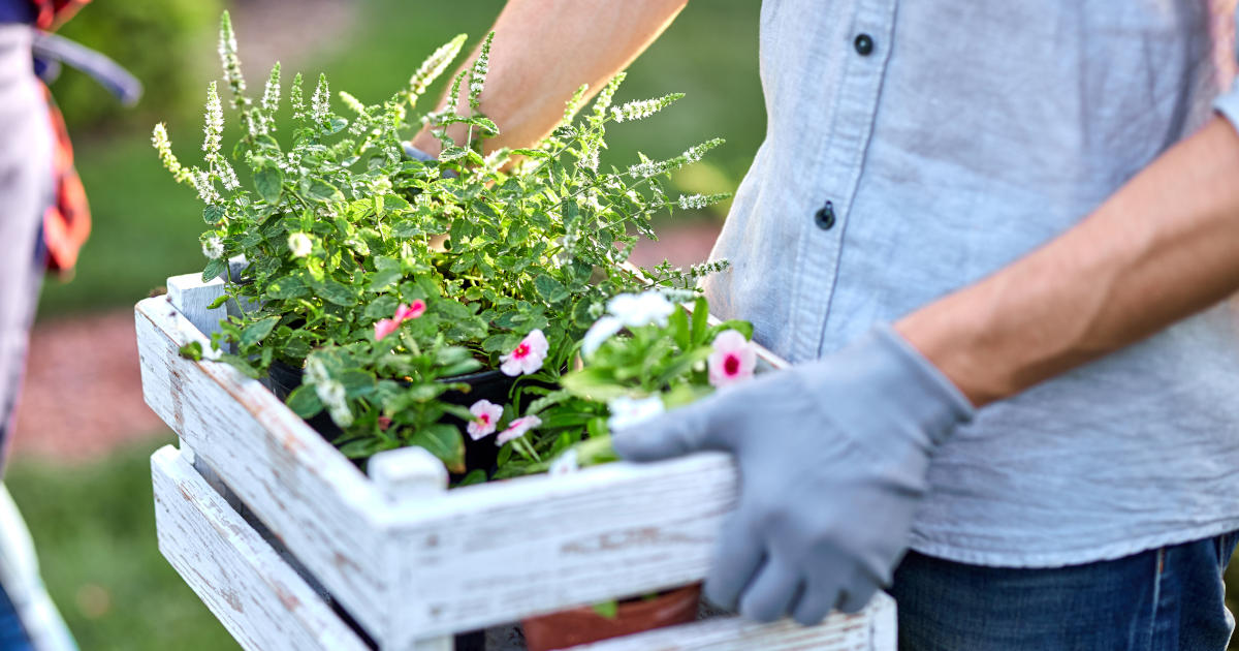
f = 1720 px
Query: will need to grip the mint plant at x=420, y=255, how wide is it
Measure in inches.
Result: 13.8
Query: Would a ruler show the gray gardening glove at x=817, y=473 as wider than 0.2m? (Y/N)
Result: N
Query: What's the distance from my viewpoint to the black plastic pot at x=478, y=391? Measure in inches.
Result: 43.6
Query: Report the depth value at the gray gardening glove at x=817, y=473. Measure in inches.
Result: 35.5
